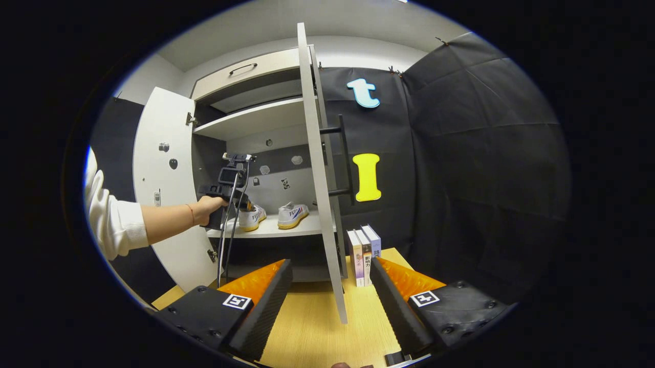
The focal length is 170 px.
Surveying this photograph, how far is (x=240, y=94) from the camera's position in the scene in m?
0.51

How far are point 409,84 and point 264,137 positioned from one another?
100.5cm

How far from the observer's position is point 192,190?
0.43 m

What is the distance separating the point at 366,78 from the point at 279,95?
669 mm

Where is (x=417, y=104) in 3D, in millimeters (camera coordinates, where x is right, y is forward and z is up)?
(560, 795, 598)

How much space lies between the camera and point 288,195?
73.8 centimetres

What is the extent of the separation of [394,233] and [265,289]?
1.07 m

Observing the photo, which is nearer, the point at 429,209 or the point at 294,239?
the point at 294,239

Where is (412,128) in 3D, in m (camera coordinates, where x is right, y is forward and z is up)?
(0.550, 0.903, 0.445)

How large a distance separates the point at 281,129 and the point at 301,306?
2.780 ft

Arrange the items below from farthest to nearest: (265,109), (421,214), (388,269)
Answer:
(421,214)
(265,109)
(388,269)

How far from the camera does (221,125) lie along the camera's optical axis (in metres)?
0.47

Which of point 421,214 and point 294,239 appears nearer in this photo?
point 294,239

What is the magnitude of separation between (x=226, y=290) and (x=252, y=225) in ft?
1.56

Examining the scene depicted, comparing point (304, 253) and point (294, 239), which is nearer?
point (304, 253)

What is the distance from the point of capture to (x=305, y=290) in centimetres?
54.4

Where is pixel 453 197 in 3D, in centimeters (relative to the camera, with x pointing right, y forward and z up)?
(64.0, 66.3, -5.2)

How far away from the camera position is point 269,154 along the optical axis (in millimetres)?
713

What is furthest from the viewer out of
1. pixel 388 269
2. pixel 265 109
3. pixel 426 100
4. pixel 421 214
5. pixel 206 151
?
pixel 421 214

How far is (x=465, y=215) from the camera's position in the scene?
1.895ft

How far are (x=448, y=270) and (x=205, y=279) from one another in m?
1.17

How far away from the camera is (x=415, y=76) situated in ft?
2.30

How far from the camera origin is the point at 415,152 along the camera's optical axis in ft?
3.04
